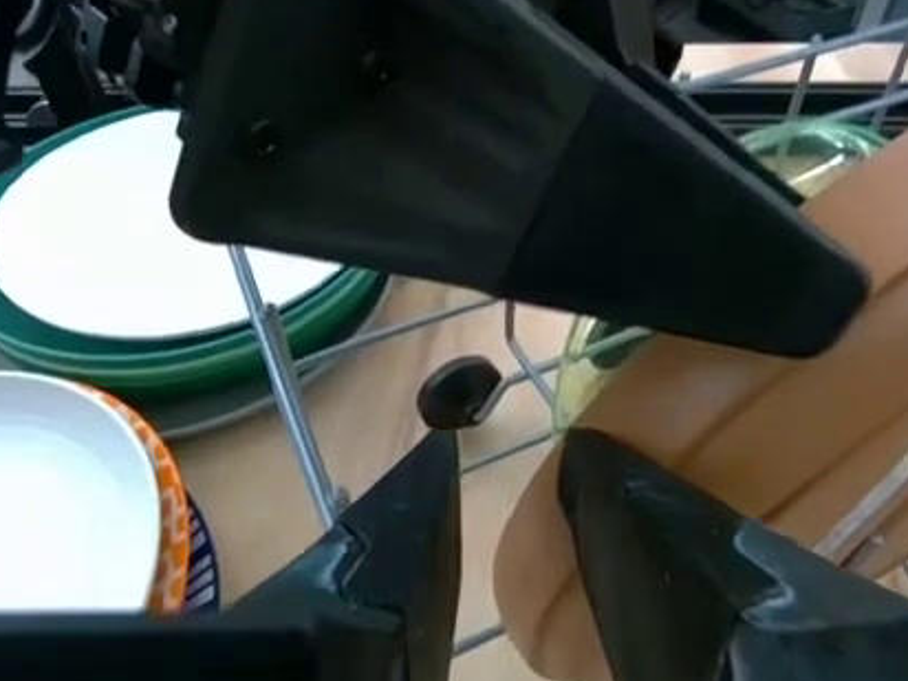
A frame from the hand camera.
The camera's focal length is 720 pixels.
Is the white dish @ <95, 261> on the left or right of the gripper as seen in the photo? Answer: left
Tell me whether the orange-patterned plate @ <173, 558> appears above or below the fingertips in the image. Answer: below
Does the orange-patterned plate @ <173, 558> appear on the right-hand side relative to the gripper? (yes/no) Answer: no
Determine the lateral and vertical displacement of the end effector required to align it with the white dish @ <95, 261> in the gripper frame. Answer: 20.5 cm left, 3.8 cm down
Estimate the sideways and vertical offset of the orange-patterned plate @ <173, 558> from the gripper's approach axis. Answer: 11.5 cm left, 11.7 cm down
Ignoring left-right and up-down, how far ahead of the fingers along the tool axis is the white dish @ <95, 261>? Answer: roughly 29.5 cm
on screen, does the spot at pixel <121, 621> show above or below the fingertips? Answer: below
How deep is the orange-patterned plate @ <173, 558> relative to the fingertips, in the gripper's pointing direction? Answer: roughly 13.4 cm
